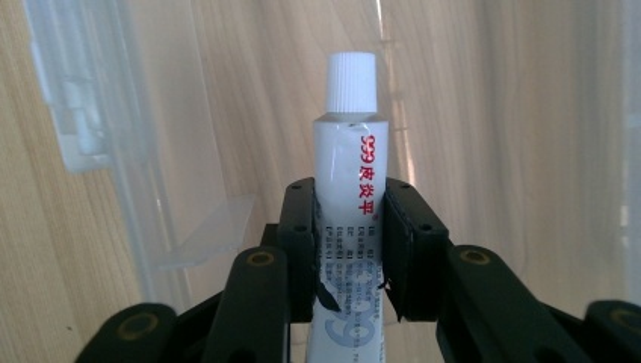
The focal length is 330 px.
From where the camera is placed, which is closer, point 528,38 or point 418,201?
point 418,201

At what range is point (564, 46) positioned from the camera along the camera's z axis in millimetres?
189

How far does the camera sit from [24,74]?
0.16 m

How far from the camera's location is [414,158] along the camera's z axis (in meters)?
0.19

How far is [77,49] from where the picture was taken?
0.11m

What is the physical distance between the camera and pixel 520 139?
0.637 ft

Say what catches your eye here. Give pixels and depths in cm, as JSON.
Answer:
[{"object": "white ointment tube", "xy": [348, 182], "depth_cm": 8.9}]

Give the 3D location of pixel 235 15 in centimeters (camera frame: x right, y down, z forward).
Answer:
(-4.3, -8.3, 16.5)

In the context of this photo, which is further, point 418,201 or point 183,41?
point 183,41

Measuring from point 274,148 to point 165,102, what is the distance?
0.06 metres

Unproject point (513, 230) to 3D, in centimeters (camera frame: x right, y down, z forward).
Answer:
(12.0, 3.0, 20.3)

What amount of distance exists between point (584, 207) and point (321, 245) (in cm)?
20.2

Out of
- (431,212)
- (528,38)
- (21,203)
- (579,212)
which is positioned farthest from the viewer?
(579,212)

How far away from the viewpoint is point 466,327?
6.2 cm

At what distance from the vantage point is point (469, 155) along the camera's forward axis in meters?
0.19

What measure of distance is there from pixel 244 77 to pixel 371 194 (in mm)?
111

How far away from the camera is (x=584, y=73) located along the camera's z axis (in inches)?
7.60

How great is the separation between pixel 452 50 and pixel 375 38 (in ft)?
0.15
